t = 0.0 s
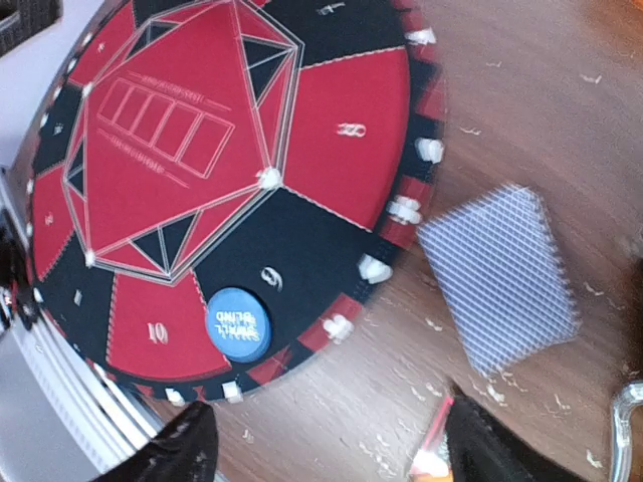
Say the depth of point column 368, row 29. ~222 millimetres.
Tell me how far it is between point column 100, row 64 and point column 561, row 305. ~488 millimetres.
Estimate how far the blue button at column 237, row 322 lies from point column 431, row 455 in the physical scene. ~158 millimetres.
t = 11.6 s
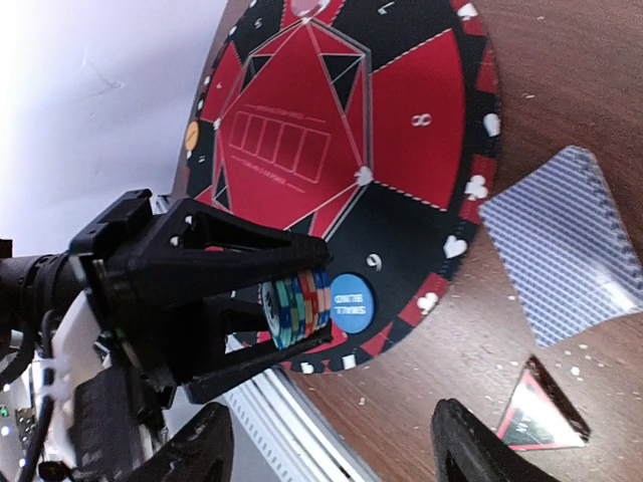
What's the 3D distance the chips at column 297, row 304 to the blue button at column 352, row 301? ~135 millimetres.
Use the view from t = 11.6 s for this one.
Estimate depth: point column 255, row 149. ~376 millimetres.
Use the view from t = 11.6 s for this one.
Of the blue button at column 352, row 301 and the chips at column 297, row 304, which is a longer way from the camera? The blue button.
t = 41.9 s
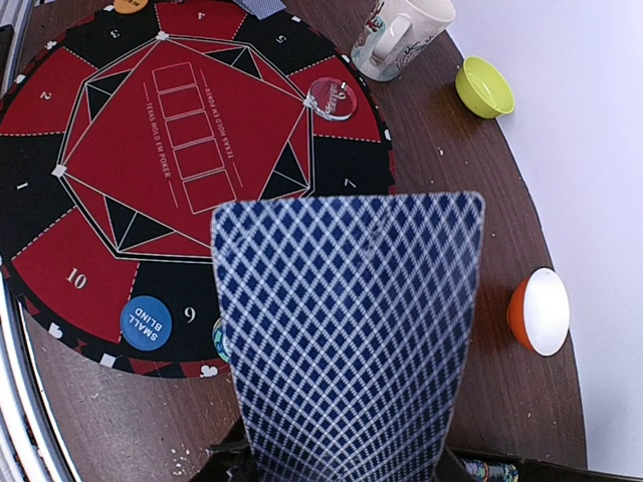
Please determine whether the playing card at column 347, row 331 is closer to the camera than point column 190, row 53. Yes.
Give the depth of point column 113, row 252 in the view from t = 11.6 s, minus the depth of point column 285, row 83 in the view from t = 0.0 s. -118 millimetres.
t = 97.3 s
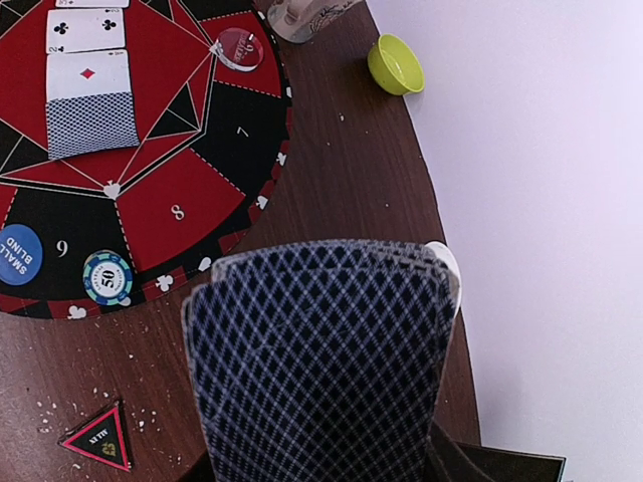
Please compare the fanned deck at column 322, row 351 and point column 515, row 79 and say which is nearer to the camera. The fanned deck at column 322, row 351.
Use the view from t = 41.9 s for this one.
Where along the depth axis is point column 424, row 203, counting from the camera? ~62 millimetres.
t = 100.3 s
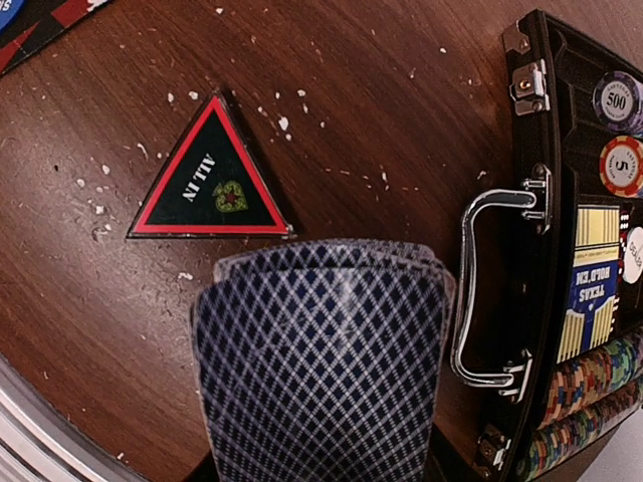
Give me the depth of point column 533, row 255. ~152 millimetres.
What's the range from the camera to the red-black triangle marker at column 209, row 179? ~122 millimetres.
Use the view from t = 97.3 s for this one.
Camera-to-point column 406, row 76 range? ~531 millimetres.
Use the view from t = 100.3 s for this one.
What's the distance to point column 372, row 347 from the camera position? ~61 millimetres.
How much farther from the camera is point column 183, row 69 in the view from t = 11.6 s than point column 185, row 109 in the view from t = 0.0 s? 296 millimetres.
